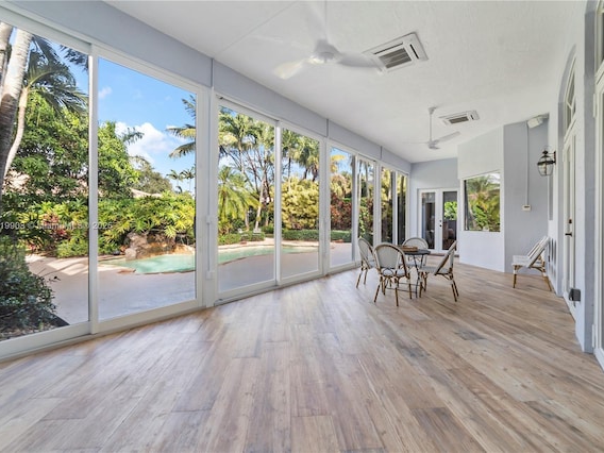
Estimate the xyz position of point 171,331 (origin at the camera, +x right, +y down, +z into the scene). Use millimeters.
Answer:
(-1326, 1073, 3124)

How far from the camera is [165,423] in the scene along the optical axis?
167 cm

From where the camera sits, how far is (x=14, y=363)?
247 cm

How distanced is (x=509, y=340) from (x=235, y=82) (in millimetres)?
4538

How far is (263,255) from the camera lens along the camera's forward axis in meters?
4.93

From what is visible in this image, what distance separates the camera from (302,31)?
331 centimetres

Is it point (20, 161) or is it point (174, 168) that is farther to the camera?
point (174, 168)

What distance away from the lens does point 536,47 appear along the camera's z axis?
344cm

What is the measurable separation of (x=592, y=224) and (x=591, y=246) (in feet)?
0.58

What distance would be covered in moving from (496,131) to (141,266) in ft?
24.2

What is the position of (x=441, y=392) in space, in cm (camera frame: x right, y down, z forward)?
(91, 107, 188)

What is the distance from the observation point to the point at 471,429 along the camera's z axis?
1.54 meters

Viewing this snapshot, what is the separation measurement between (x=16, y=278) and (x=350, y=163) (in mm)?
5965

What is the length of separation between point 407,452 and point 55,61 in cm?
400

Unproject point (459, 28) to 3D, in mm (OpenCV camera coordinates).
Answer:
(1712, -2145, 3135)

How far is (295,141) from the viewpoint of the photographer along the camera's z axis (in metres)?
5.47

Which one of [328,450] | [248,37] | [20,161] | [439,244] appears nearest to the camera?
[328,450]

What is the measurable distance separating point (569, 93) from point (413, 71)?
2023mm

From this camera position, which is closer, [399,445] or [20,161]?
[399,445]

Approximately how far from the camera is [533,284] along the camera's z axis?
16.5 ft

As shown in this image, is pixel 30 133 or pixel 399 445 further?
pixel 30 133

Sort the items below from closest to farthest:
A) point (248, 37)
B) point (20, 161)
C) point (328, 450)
point (328, 450) < point (20, 161) < point (248, 37)

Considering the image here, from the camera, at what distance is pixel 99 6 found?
117 inches
